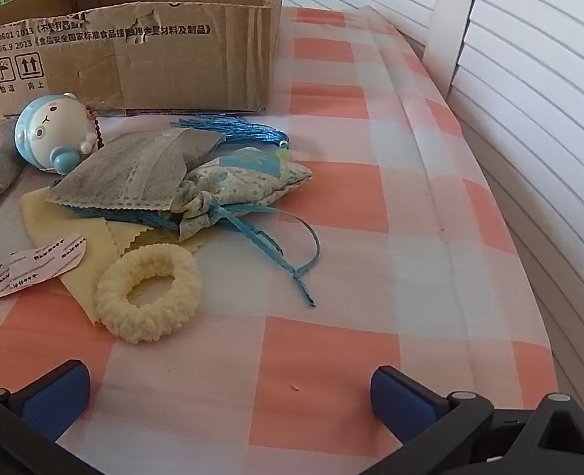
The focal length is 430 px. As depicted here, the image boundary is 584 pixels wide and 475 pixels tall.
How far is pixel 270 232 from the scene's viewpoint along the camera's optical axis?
0.205m

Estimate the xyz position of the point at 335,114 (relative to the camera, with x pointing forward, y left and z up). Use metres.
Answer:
(0.296, -0.032, 0.085)

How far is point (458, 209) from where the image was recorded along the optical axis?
0.235 meters

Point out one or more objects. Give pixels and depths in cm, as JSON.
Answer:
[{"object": "yellow cloth", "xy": [53, 222], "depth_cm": 19.1}, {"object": "patterned drawstring sachet", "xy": [246, 184], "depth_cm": 19.9}]

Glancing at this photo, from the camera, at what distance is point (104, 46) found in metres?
0.241

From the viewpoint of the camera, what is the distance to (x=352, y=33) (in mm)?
440

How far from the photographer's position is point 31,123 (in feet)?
0.663

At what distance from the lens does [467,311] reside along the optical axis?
184 mm

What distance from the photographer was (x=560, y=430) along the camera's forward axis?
0.073 meters

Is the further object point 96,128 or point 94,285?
point 96,128

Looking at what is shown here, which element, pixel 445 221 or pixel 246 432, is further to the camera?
pixel 445 221

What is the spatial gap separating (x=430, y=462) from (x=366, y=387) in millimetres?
91

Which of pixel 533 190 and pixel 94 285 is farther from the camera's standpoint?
pixel 533 190

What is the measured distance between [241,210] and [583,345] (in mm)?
316

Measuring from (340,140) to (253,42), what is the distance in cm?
8.1

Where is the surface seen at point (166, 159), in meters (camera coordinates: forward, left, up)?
(0.198, 0.058, 0.037)

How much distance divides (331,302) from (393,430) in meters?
0.069

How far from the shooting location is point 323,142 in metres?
0.268
